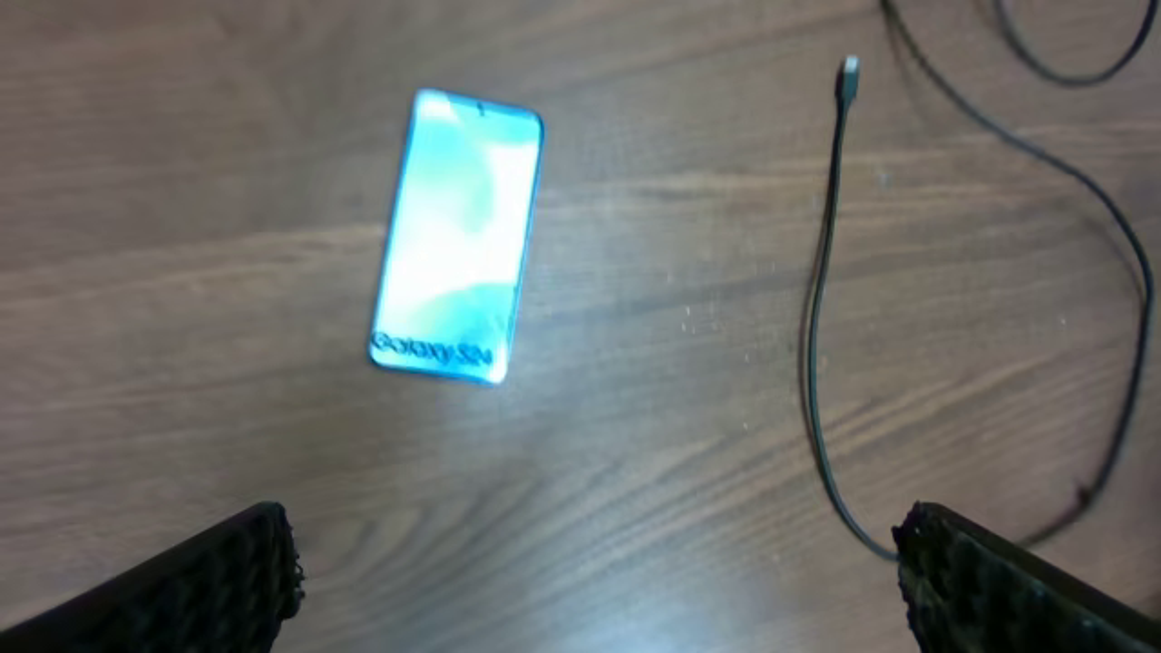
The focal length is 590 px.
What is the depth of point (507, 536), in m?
0.331
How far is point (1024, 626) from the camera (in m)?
0.068
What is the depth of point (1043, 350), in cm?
41.6
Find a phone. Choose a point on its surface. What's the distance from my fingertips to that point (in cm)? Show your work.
Where the fingertips would meet: at (576, 535), depth ≈ 9.5 cm
Phone: at (468, 171), depth ≈ 33.2 cm
Ahead = object depth - fingertip depth = 33.2 - 9.5 = 23.7 cm
Right of the fingertips ≈ -6.3 cm
Down from the fingertips ≈ -12.2 cm
Total distance = sqrt(ahead^2 + right^2 + down^2) = sqrt(23.7^2 + (-6.3)^2 + (-12.2)^2) = 27.4 cm
